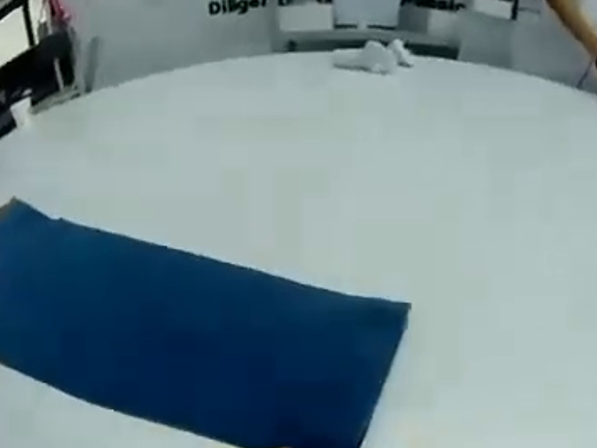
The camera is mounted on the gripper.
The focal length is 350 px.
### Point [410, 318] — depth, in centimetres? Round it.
17 centimetres.

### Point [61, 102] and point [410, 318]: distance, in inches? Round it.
110 inches.

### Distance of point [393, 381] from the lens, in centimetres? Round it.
14 centimetres.

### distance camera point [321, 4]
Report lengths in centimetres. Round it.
166 centimetres.

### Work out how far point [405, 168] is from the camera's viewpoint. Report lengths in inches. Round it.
12 inches.

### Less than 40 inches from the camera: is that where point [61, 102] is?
Nope.

